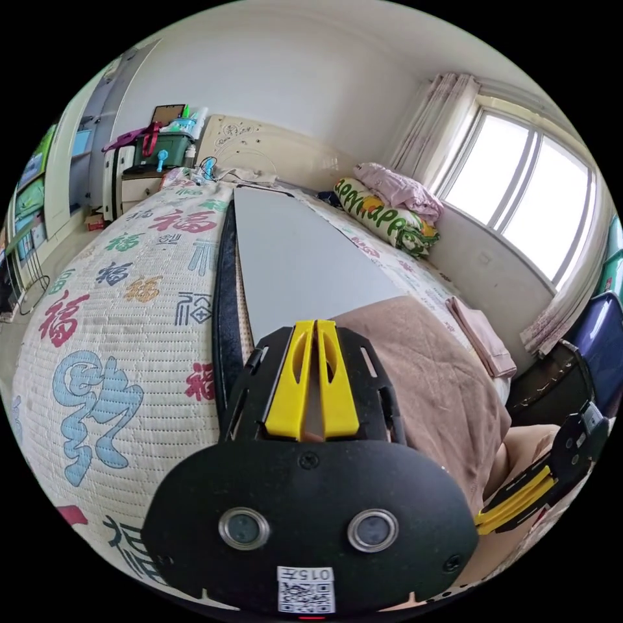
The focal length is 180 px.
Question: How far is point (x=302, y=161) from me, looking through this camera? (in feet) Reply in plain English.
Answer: 5.5 feet, roughly.

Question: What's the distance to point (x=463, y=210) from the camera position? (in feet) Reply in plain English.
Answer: 4.3 feet or so.

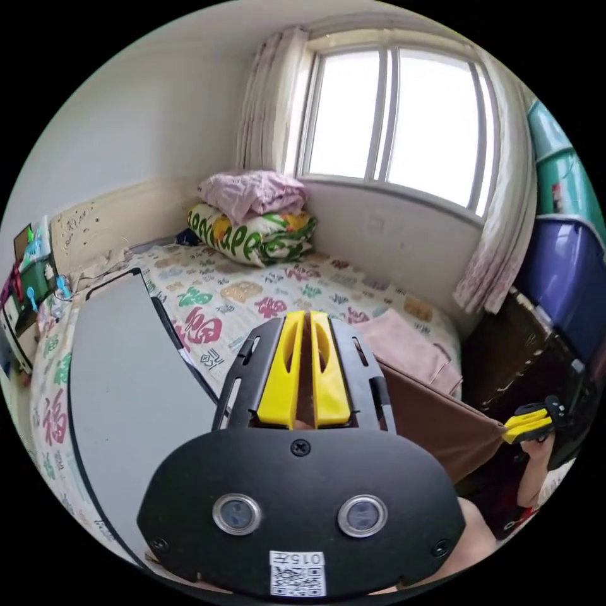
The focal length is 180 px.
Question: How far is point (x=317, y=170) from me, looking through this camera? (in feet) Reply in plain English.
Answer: 4.7 feet, roughly.

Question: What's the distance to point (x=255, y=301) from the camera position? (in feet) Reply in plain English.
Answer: 2.8 feet or so.

